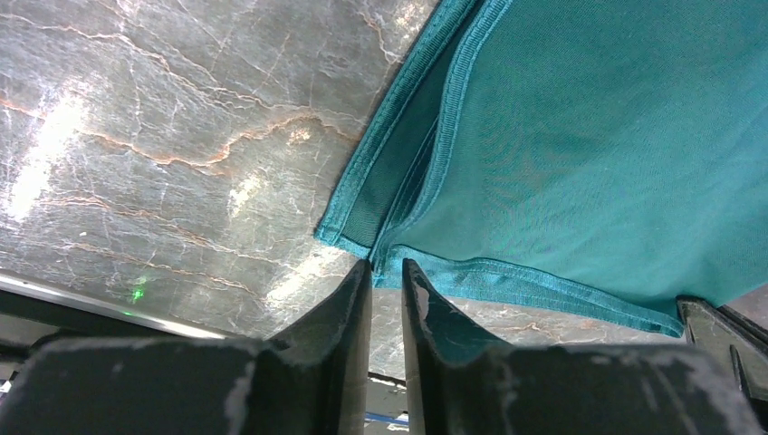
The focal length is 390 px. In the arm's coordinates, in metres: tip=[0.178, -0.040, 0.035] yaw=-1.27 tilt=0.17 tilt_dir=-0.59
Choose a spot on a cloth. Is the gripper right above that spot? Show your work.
Cloth: pixel (555, 172)
Going straight down, the gripper lands at: (376, 217)
Offset right in the image ≈ 0.078 m
Offset up in the image ≈ 0.015 m
Image right, in the arm's axes = (cos(yaw), sin(yaw)) = (cos(-1.27), sin(-1.27)) = (0.296, -0.955)
Image up, in the arm's axes = (-sin(yaw), cos(yaw)) = (0.955, 0.296)
Move = offset right × image right + offset up × image up = 0.078 × (0.296, -0.955) + 0.015 × (0.955, 0.296) = (0.037, -0.070) m
Goal = tip + move = (0.178, -0.040) + (0.037, -0.070) = (0.215, -0.110) m
Length of the move = √(0.037² + (-0.070)²) = 0.079 m
Lined up (within 0.02 m)? 0.079 ≥ 0.02, so no
